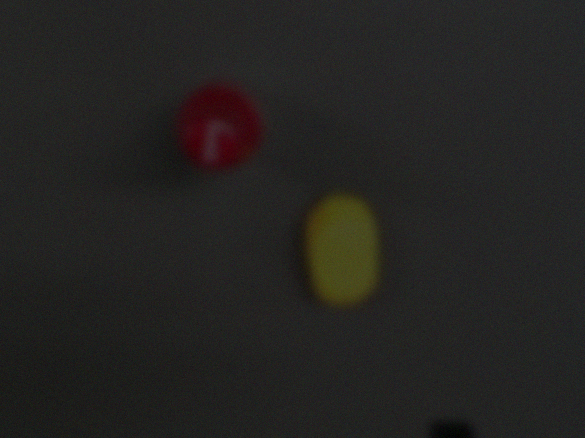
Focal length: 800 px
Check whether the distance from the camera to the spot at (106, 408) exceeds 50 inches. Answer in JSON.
{"answer": false}
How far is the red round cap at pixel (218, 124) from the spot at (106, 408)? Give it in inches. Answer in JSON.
{"answer_in": 12.4}
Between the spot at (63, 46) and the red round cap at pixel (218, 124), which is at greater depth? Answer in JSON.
{"answer": "spot at (63, 46)"}
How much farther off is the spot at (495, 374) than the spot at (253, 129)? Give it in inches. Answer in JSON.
{"answer_in": 6.8}
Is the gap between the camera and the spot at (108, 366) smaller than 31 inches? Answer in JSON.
{"answer": true}
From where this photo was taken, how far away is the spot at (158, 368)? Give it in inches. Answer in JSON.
{"answer_in": 24.3}
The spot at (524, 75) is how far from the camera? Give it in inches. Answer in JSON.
{"answer_in": 23.1}
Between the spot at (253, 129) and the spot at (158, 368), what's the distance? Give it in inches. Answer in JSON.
{"answer_in": 9.6}
